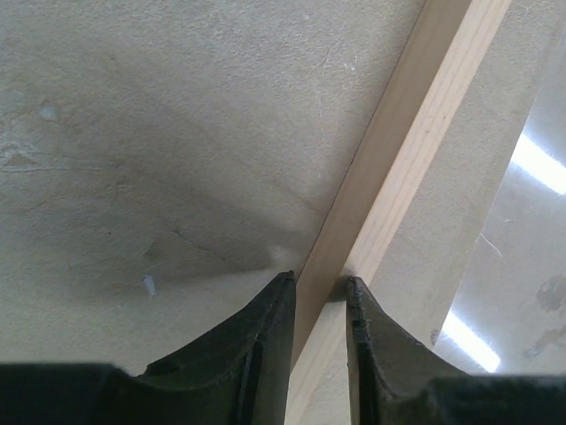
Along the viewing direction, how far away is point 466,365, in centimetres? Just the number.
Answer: 24.2
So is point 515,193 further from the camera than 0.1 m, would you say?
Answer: yes
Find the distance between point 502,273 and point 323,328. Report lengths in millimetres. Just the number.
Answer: 120
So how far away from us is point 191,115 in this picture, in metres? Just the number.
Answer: 0.123
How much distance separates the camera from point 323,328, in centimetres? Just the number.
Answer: 15.2
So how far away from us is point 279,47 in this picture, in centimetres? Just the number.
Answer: 12.3
